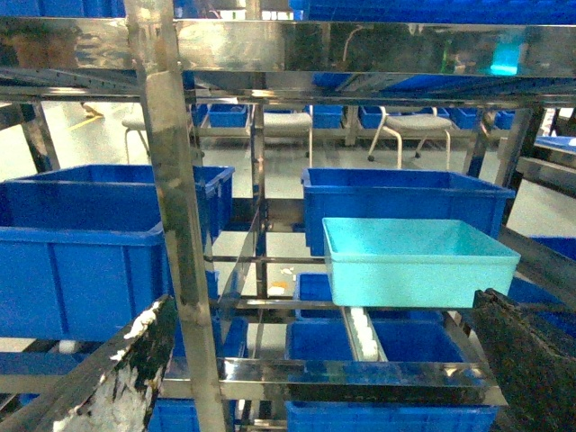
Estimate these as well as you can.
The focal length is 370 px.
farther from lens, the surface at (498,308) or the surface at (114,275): surface at (114,275)
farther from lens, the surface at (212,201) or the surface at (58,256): surface at (212,201)
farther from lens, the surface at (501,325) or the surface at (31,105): surface at (31,105)
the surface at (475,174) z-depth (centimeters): 110
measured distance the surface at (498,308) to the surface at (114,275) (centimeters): 48
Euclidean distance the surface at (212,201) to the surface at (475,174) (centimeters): 79
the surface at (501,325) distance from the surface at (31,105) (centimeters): 123
